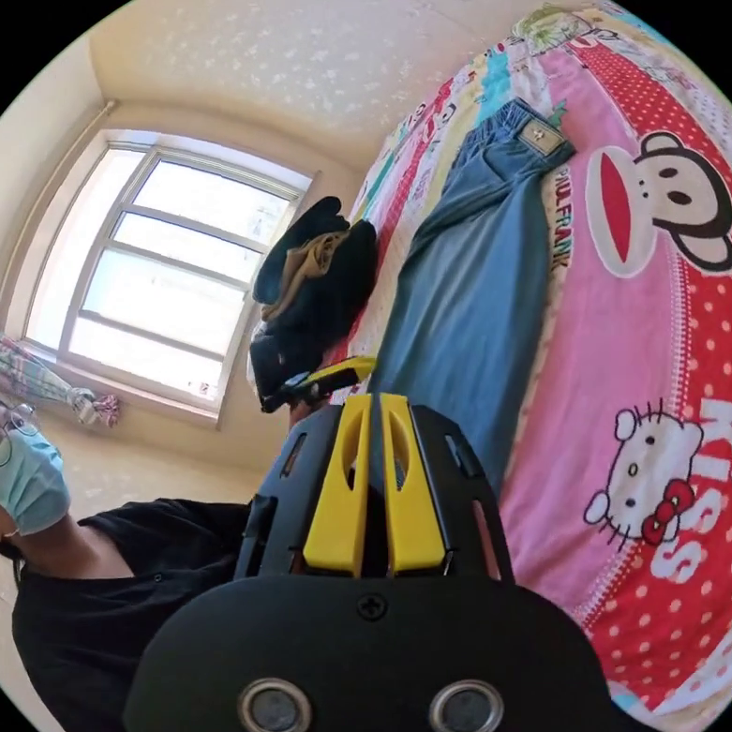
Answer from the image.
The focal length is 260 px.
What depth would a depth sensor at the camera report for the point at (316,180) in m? 1.515
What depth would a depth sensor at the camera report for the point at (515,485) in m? 0.159
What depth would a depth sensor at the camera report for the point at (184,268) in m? 1.395
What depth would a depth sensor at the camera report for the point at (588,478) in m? 0.117
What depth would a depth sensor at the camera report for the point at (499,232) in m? 0.267
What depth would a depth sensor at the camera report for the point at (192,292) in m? 1.441
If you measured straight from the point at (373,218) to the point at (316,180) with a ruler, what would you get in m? 1.099
